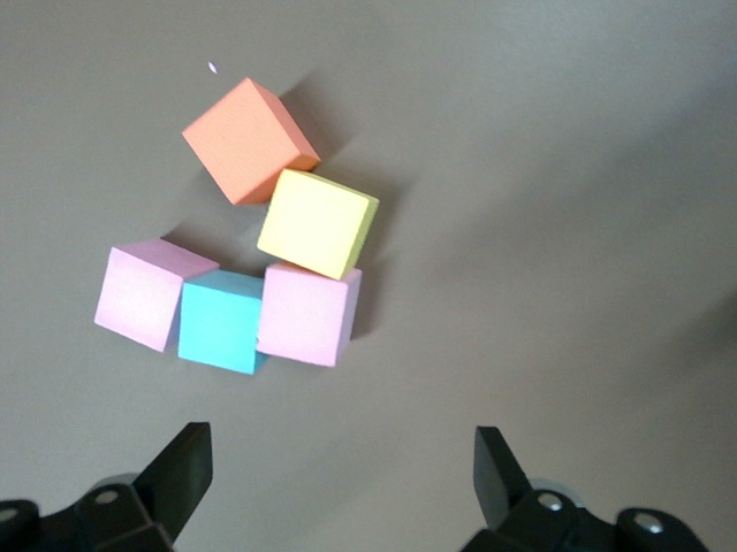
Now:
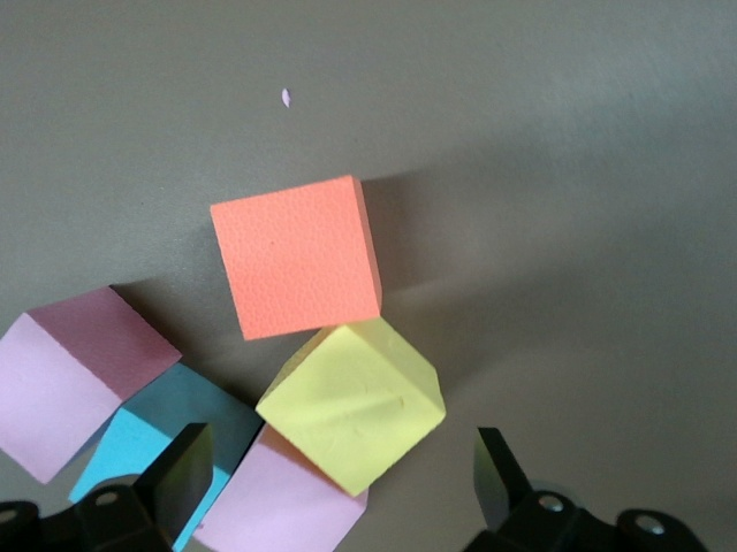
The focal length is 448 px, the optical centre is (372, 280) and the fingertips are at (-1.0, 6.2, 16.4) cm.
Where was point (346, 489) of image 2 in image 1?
[331, 276]
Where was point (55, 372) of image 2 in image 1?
[141, 276]
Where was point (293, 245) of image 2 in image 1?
[235, 133]
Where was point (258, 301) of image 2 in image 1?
[229, 176]
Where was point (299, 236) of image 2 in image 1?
[235, 126]
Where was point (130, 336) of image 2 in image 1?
[181, 256]
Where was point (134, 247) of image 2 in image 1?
[163, 208]
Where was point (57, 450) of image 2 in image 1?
[160, 327]
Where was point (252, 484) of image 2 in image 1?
[276, 299]
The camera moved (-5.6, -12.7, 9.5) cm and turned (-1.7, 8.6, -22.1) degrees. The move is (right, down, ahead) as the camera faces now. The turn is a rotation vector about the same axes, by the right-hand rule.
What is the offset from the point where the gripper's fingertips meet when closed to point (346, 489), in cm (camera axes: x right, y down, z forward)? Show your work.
Same point in image 1: (331, 276)
Lens distortion: small
Corrected for the turn = (331, 276) rotated by (1.7, -8.6, 22.1) degrees = (271, 234)
Shift in y = 234 - 489 = -255 px
Pixels from centre = 234 - 280 = -46 px
Depth = (focal length × move down - pixels from centre × move ahead) / shift = (448 × (-12.7) - (-46) × 9.5) / (-255) = (-5689.6 - (-437)) / (-255) = -5252.6 / (-255) = 20.6 cm
Right of the camera = (x - centre x) × depth / focal length = (346 - 372) × 20.6 / 448 = -1.2 cm
Down from the camera = (y - centre y) × depth / focal length = (489 - 280) × 20.6 / 448 = 9.6 cm
From the fingertips = (right, down, depth) - fingertips = (-1.2, 9.6, 20.6) - (-1.0, 6.2, 16.4) = (-0.2, 3.4, 4.2) cm
Between the fingers? no
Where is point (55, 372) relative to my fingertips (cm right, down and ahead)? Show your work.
Same point in image 1: (141, 276)
Lens distortion: small
Corrected for the turn = (141, 276) rotated by (1.7, -8.6, 22.1) degrees = (72, 153)
Shift in y = 153 - 372 = -219 px
Pixels from centre = 153 - 280 = -127 px
Depth = (focal length × move down - pixels from centre × move ahead) / shift = (448 × (-12.7) - (-127) × 9.5) / (-219) = (-5689.6 - (-1206.5)) / (-219) = -4483.1 / (-219) = 20.5 cm
Right of the camera ≈ -14.7 cm
Down from the camera ≈ 4.2 cm
From the fingertips = (right, down, depth) - fingertips = (-14.7, 4.2, 20.5) - (-1.0, 6.2, 16.4) = (-13.7, -2.0, 4.1) cm
Between the fingers? no
